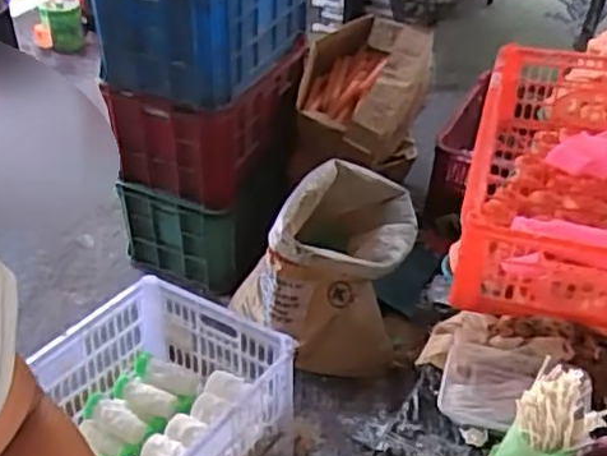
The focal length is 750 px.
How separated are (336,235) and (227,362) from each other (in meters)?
0.614

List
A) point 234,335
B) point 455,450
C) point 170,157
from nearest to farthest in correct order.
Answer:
point 455,450 → point 234,335 → point 170,157

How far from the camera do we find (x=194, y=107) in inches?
62.19

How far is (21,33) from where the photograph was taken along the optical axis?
2717mm

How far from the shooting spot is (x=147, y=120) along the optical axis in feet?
5.438

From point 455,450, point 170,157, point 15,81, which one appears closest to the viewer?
point 455,450

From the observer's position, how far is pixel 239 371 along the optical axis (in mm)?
1148

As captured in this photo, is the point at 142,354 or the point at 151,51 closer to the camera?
the point at 142,354

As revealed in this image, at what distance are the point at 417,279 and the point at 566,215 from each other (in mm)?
846

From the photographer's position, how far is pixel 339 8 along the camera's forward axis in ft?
8.782

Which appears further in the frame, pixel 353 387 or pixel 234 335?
pixel 353 387

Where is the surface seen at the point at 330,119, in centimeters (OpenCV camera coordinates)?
(6.5, -26.1, 182.0)

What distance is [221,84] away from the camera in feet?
4.951

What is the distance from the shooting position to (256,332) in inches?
42.11

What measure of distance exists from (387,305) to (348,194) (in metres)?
0.348

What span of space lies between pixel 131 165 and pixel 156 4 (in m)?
0.439

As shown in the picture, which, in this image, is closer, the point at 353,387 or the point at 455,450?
the point at 455,450

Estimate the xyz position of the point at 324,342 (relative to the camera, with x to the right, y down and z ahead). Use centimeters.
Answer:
(4.6, 25.6, 167.6)

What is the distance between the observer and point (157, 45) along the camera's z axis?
1521mm

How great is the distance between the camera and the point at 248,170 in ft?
5.735

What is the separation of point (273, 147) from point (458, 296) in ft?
2.850

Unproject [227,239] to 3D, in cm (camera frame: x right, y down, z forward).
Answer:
(-18.1, 2.7, 177.9)

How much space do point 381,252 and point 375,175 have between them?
0.686 feet
